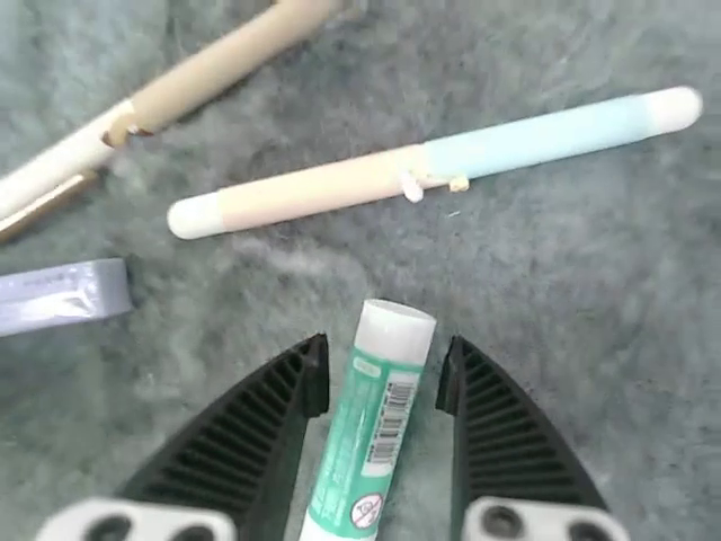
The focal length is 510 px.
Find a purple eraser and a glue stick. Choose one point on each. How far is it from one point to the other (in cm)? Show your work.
Purple eraser: at (56, 298), depth ≈ 14.2 cm
Glue stick: at (379, 434), depth ≈ 13.0 cm
Offset across the image ≈ 9.6 cm
Depth offset = 14.2 - 13.0 = 1.2 cm
Total distance = √(offset across the image² + depth offset²) = √(9.6² + 1.2²) = 9.7 cm
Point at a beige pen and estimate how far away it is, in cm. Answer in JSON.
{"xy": [192, 74], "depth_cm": 14.2}
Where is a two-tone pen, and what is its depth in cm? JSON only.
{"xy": [438, 157], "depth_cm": 13.5}
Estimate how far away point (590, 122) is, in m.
0.133
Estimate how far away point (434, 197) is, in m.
0.144
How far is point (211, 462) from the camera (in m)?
0.089
